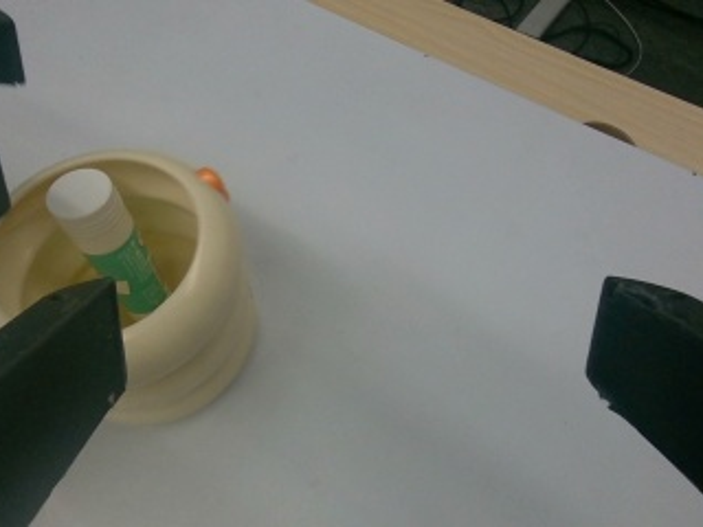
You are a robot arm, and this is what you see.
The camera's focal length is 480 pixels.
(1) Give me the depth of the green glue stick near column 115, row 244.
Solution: I'd estimate 18.4 centimeters.
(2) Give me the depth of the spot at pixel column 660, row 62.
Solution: I'd estimate 137.3 centimeters.
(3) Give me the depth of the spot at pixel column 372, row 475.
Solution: I'd estimate 23.2 centimeters.
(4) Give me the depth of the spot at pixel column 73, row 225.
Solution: I'd estimate 17.0 centimeters.
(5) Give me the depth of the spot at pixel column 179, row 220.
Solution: I'd estimate 20.8 centimeters.
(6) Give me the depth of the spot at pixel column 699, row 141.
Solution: I'd estimate 38.1 centimeters.
